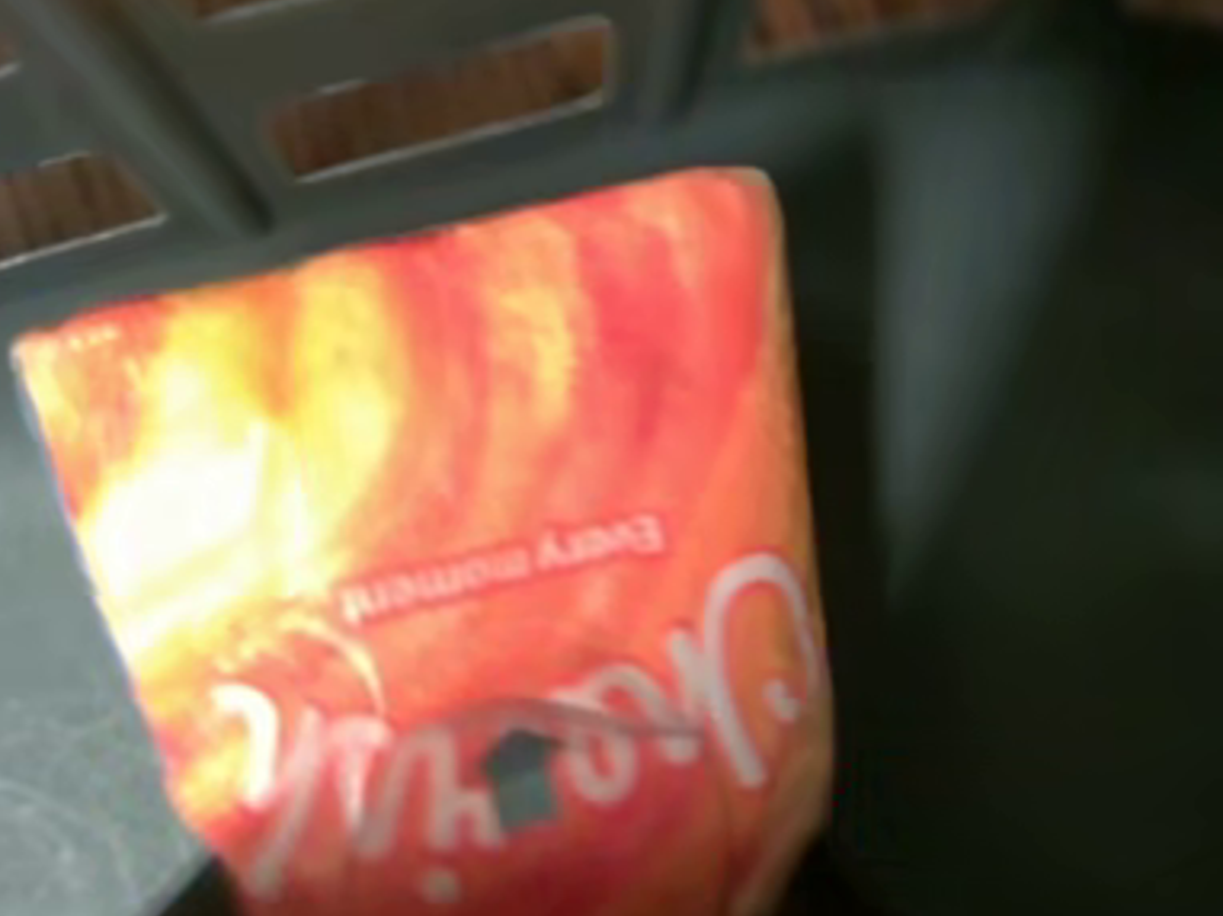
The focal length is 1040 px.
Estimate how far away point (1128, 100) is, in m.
0.101
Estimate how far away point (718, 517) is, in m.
0.069
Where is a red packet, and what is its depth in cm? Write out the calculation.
Location: (430, 449)
Edges: (150, 728), (812, 576)
Apparent size = sqrt((812 - 150)**2 + (728 - 576)**2) = 679 px
Actual size ~ 4.5 cm
Depth = focal length * actual size / apparent size = 1040 * 4.5 / 679 = 6.9 cm
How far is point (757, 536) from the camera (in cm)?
6.9
